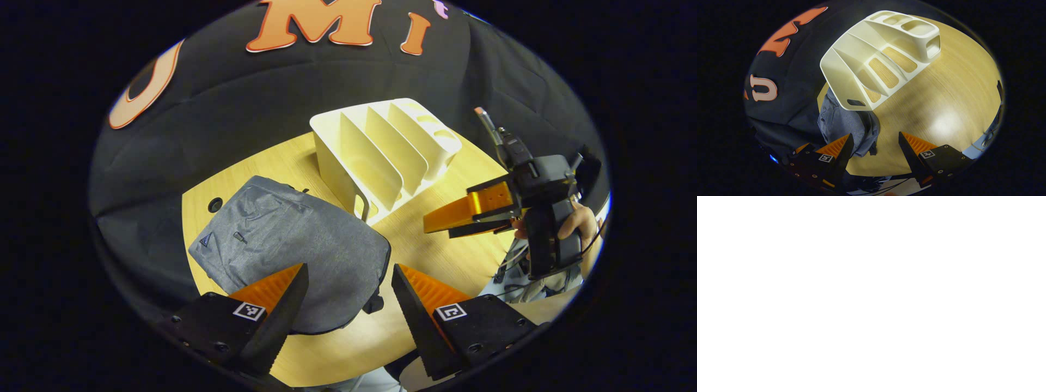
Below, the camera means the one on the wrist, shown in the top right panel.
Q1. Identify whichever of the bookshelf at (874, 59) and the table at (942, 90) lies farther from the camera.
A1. the bookshelf

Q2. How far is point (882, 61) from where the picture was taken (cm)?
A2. 32.4 cm

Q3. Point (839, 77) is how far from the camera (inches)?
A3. 12.5 in

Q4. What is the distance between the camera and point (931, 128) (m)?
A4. 0.199 m

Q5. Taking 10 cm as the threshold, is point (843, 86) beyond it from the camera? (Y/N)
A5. Y

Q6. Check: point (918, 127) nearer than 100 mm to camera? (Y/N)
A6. N

